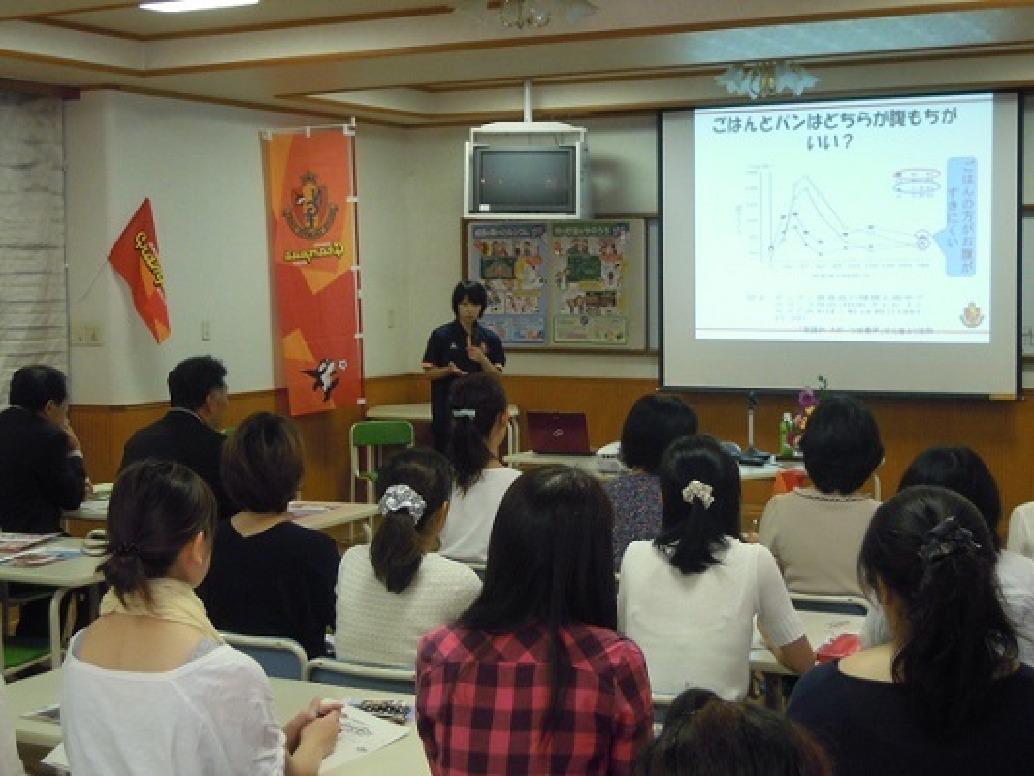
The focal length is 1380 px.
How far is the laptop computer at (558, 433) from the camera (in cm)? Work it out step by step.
Edge pixels: (526, 433), (588, 433)
Actual span across the view ≈ 30.1 cm
Span in pixels = 588 - 526 = 62 px
Depth = focal length × actual span / span in pixels = 1380 × 30.1 / 62 = 670.0 cm
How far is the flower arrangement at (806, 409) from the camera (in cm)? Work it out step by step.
Edge pixels: (818, 376), (785, 453)
Actual span across the view ≈ 39.2 cm
Span in pixels = √((818 - 785)² + (453 - 376)²) = 84 px
Depth = focal length × actual span / span in pixels = 1380 × 39.2 / 84 = 644.0 cm
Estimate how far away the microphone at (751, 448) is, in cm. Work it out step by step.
Edge pixels: (748, 393), (764, 464)
Actual span across the view ≈ 33.9 cm
Span in pixels = √((764 - 748)² + (464 - 393)²) = 73 px
Depth = focal length × actual span / span in pixels = 1380 × 33.9 / 73 = 640.8 cm
